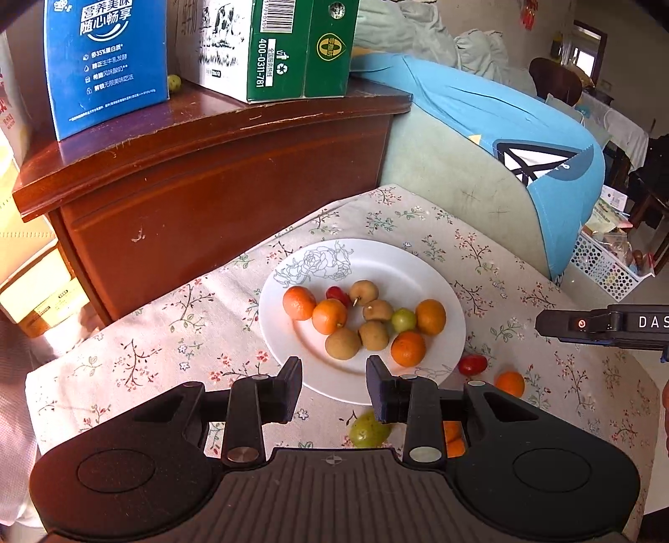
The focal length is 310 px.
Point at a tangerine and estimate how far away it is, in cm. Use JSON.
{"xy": [298, 298], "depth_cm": 27.5}
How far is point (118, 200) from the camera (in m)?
0.209
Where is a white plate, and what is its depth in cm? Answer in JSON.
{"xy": [405, 280], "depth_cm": 34.3}
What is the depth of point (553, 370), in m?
0.274
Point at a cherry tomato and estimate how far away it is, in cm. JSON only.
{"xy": [472, 364], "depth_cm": 26.3}
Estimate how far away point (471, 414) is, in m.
0.080
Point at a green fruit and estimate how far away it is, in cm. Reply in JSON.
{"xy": [402, 319], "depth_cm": 27.3}
